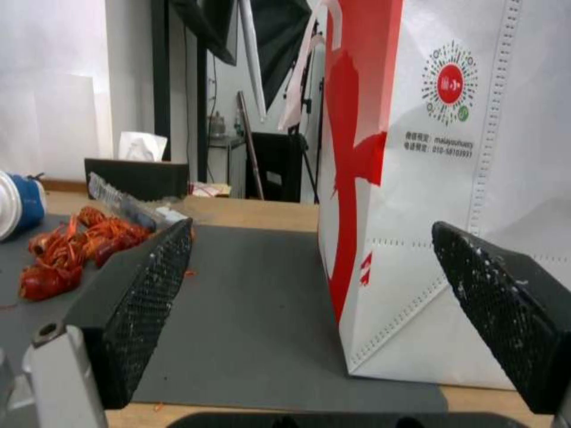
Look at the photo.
If I'm looking through this camera, how far away is the spot at (102, 68), in cm?
=> The z-distance from the camera to the spot at (102, 68) is 78.7 cm.
How far does the spot at (331, 210) sit from the spot at (430, 263), in cm?
=> Straight-line distance, the spot at (430, 263) to the spot at (331, 210): 11.8 cm.
Which of the spot at (389, 241) and the spot at (239, 238) is at the front, depth-wise?
=> The spot at (389, 241) and the spot at (239, 238) differ in depth, and the closer of them is the spot at (389, 241).
